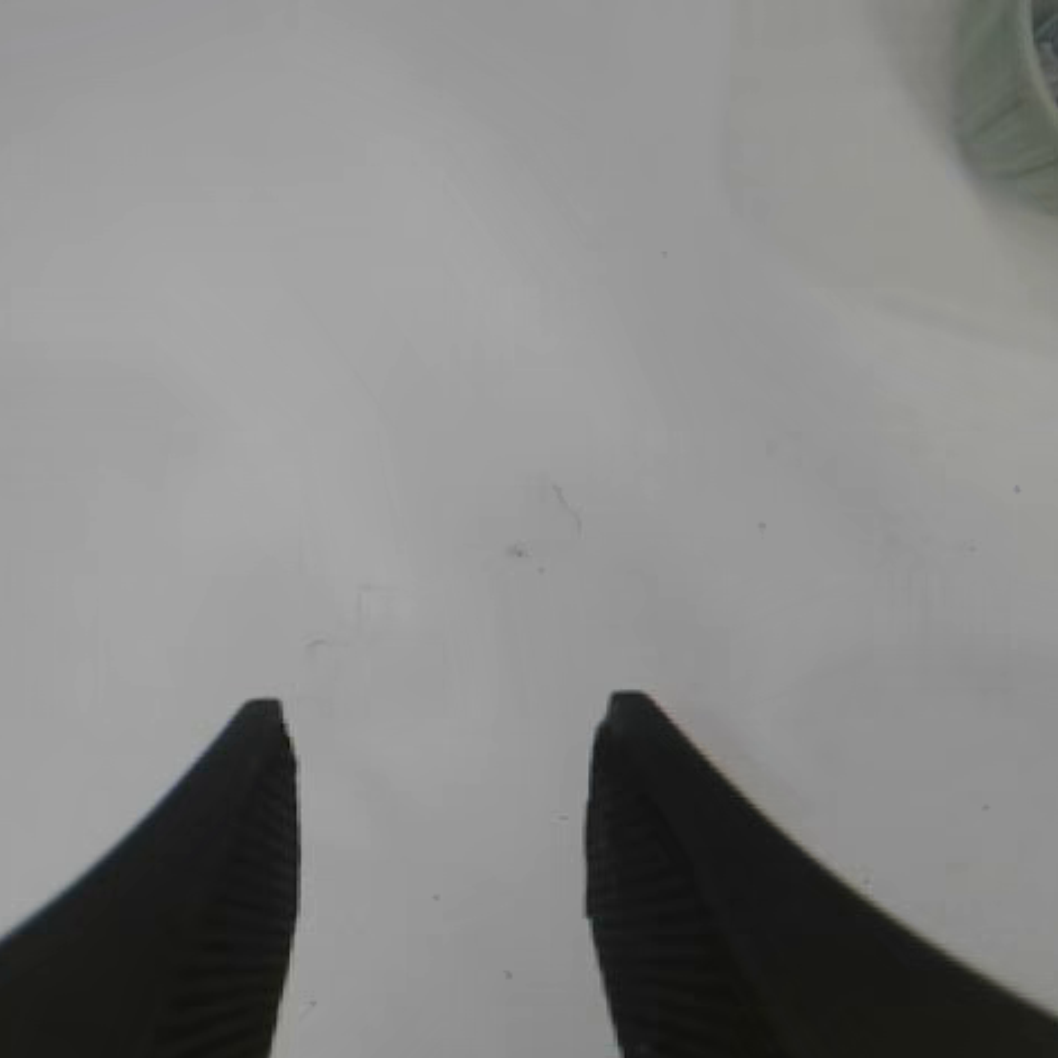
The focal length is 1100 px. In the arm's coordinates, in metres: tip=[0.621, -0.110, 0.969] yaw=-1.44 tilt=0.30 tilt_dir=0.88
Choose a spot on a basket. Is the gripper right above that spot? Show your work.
Basket: pixel (1052, 135)
Where the gripper would land: (564, 455)
Offset right in the image ≈ 0.086 m
Offset up in the image ≈ 0.070 m
Image right, in the arm's axes = (cos(yaw), sin(yaw)) = (cos(-1.44), sin(-1.44)) = (0.130, -0.991)
Image up, in the arm's axes = (-sin(yaw), cos(yaw)) = (0.991, 0.130)
Move = offset right × image right + offset up × image up = 0.086 × (0.130, -0.991) + 0.070 × (0.991, 0.130) = (0.081, -0.076) m
Target = tip + move = (0.621, -0.110) + (0.081, -0.076) = (0.702, -0.186) m
Length of the move = √(0.081² + (-0.076)²) = 0.111 m
Lined up (within 0.02 m)? 0.111 ≥ 0.02, so no
